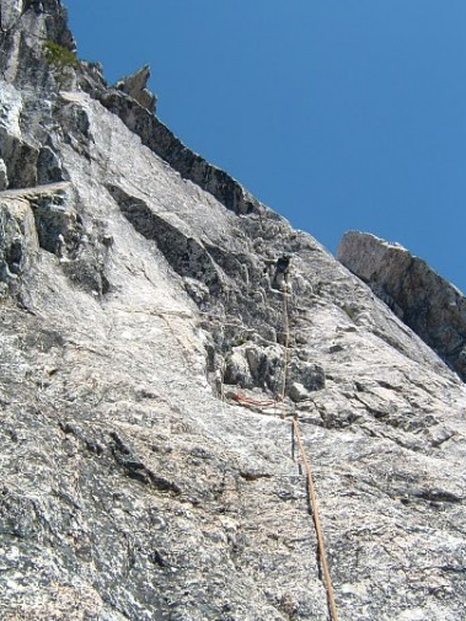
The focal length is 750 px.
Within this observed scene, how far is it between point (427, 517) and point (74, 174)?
14263 millimetres

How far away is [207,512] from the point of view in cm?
1080

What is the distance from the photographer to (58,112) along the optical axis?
25641mm

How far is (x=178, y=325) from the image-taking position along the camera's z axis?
17268mm

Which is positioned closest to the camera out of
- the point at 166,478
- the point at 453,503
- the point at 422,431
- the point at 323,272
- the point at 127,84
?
the point at 166,478

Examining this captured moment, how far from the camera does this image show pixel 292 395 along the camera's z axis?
18239mm

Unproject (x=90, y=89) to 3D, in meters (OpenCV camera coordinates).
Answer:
(-6.10, -9.47, 32.01)

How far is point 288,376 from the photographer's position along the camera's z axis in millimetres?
19051

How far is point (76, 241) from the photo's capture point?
58.1 feet

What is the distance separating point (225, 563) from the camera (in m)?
10.0

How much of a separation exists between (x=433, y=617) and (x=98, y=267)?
10631 mm

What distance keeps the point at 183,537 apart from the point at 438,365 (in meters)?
18.4

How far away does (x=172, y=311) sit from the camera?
18.0 meters

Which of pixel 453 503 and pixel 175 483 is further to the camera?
pixel 453 503

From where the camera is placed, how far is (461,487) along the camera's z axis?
13852 millimetres

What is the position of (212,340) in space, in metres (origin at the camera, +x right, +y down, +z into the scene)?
(-0.52, 0.73, 18.62)

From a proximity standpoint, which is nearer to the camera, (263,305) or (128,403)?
(128,403)

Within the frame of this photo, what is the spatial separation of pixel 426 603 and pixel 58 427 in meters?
5.76

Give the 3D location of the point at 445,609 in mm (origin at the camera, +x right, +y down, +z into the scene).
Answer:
(2979, 4184, 10549)

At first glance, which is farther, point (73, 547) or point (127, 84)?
point (127, 84)

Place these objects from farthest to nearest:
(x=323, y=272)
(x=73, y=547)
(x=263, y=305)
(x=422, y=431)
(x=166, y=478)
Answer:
1. (x=323, y=272)
2. (x=263, y=305)
3. (x=422, y=431)
4. (x=166, y=478)
5. (x=73, y=547)

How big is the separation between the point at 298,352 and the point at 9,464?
1241 centimetres

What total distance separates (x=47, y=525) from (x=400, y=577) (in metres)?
5.21
